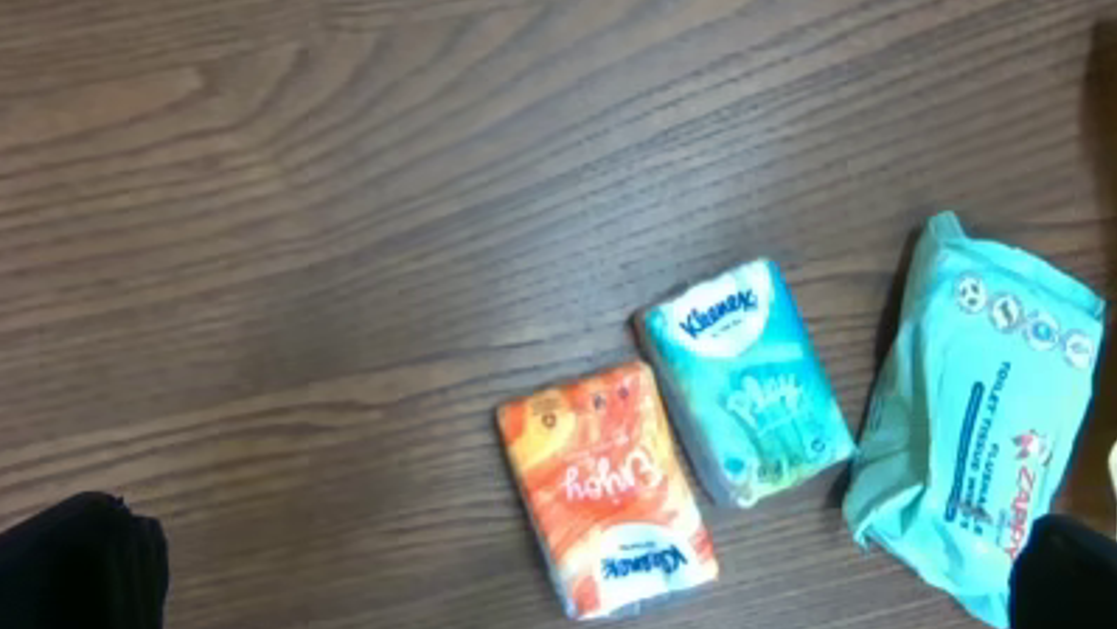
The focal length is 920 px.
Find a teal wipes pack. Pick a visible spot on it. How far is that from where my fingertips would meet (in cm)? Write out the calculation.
Where the fingertips would meet: at (574, 552), depth ≈ 9.5 cm
Teal wipes pack: at (986, 380), depth ≈ 31.5 cm
Ahead = object depth − fingertip depth = 31.5 − 9.5 = 22.0 cm
Right of the fingertips ≈ 14.0 cm
Down from the fingertips ≈ 1.8 cm
Total distance = √(ahead² + right² + down²) = √(22.0² + 14.0² + 1.8²) = 26.1 cm
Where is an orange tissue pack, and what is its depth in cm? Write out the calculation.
Location: (587, 436)
Edge pixels: (570, 387), (645, 601)
Apparent size = √((645 − 570)² + (601 − 387)²) = 227 px
Physical size ≈ 7.2 cm
Depth = focal length × physical size / apparent size = 920 × 7.2 / 227 = 29.2 cm
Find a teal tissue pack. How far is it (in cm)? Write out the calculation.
Location: (725, 338)
Edge pixels: (701, 285), (788, 487)
Apparent size = √((788 − 701)² + (487 − 285)²) = 220 px
Physical size ≈ 7.2 cm
Depth = focal length × physical size / apparent size = 920 × 7.2 / 220 = 30.1 cm
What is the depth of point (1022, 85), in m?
0.360
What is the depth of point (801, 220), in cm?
34.2
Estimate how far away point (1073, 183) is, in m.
0.355
